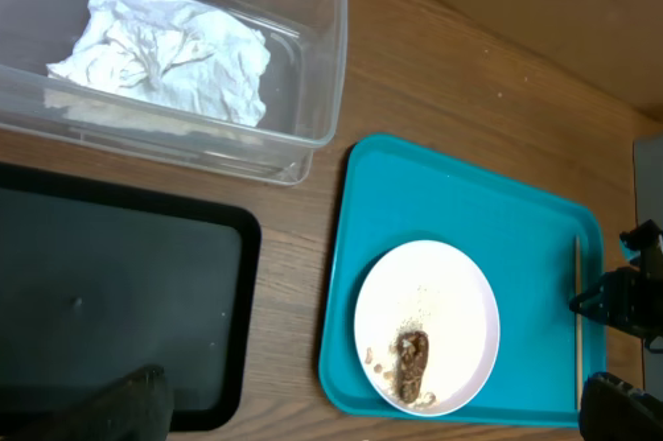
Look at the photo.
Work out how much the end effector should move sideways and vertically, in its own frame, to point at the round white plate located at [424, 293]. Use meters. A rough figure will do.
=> right: 0.05, down: 0.20
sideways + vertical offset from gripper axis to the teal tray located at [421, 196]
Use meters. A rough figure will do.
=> right: 0.05, down: 0.11
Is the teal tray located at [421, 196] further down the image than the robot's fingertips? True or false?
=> false
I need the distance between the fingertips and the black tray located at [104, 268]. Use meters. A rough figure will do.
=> 0.35
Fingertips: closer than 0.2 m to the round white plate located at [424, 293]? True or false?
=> false
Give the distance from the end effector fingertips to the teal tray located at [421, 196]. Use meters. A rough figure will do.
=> 0.43
